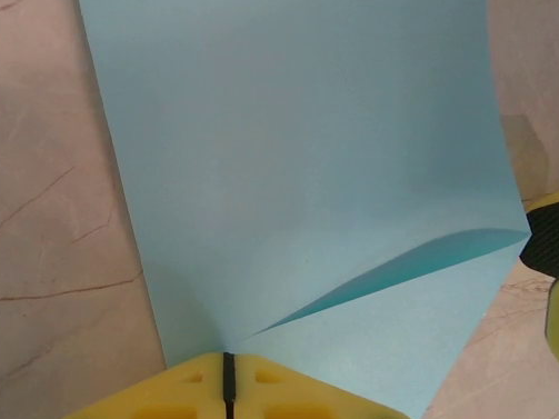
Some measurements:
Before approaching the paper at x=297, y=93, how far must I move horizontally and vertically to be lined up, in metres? 0.014 right, then 0.055 up
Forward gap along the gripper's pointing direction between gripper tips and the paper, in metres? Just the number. 0.024
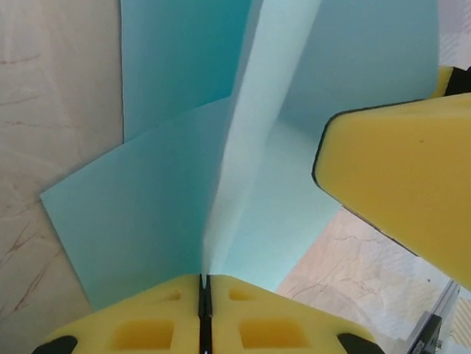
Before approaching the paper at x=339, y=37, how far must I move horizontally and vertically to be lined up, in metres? 0.040 right, then 0.053 up
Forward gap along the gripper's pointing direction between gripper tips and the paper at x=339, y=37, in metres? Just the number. 0.049
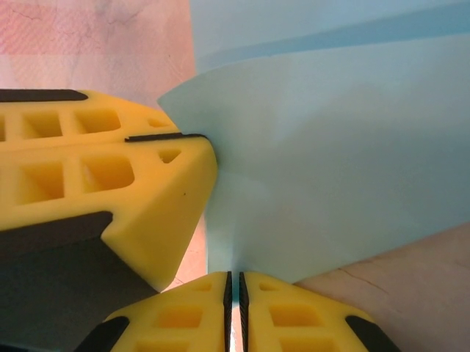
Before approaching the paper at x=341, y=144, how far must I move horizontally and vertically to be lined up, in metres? 0.021 right, then 0.053 up
